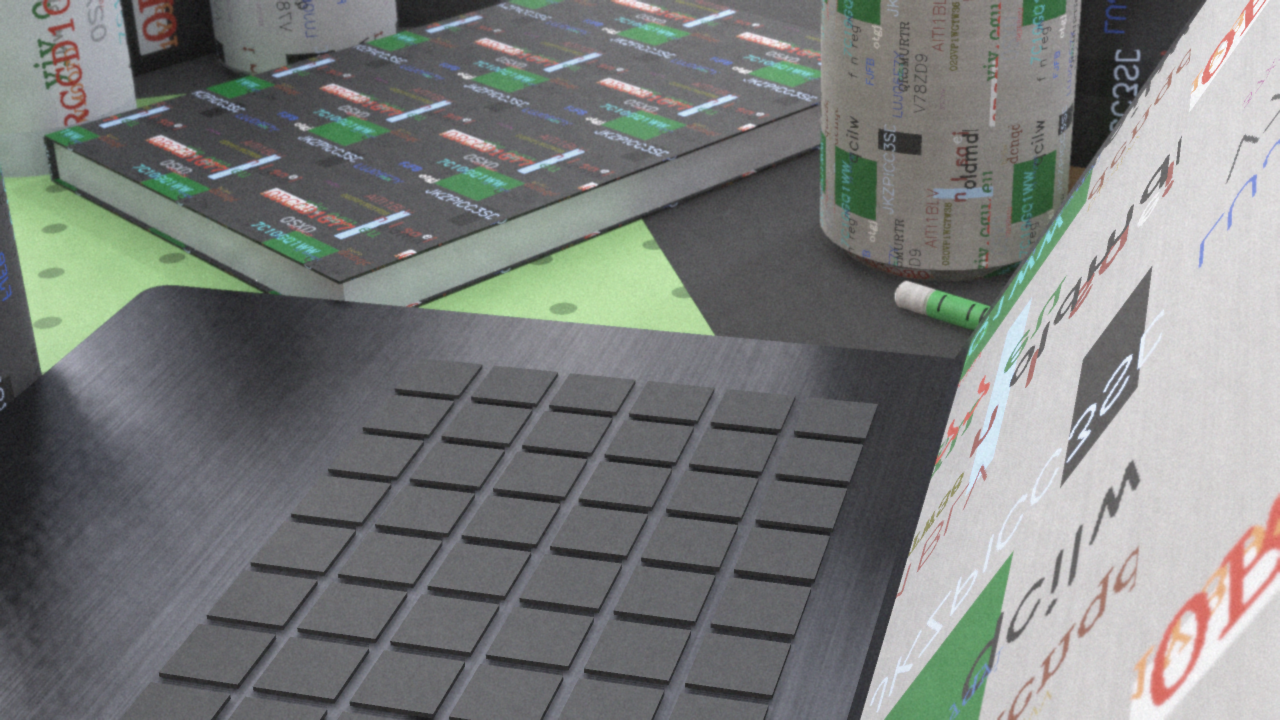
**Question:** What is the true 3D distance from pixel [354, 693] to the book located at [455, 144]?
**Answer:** about 0.269 meters

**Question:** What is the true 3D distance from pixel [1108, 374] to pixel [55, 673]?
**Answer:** about 0.199 meters

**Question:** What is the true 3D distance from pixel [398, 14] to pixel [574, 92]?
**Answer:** about 0.150 meters

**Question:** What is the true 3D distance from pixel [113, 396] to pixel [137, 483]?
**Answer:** about 0.044 meters

